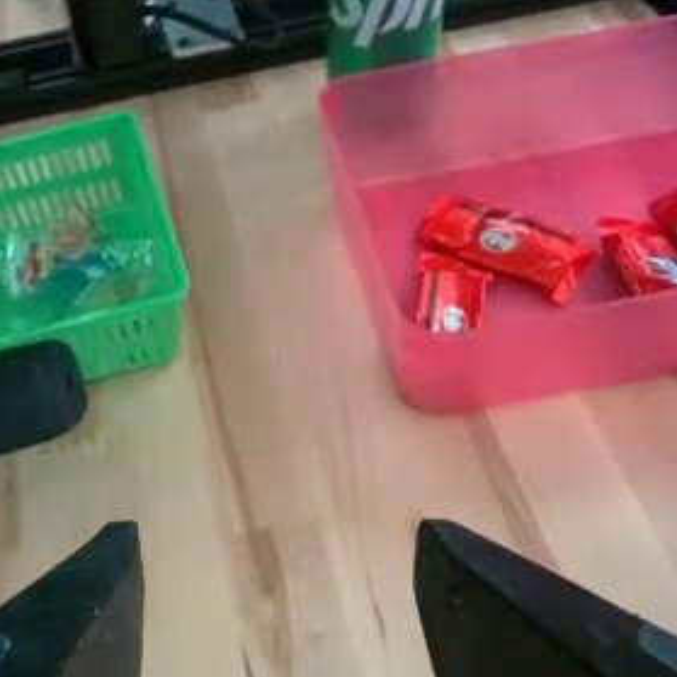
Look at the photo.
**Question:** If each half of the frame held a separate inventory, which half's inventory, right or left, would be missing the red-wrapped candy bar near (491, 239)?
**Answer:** left

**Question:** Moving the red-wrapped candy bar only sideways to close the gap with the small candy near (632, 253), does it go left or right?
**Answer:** right

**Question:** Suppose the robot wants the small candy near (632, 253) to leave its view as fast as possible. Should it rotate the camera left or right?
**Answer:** left

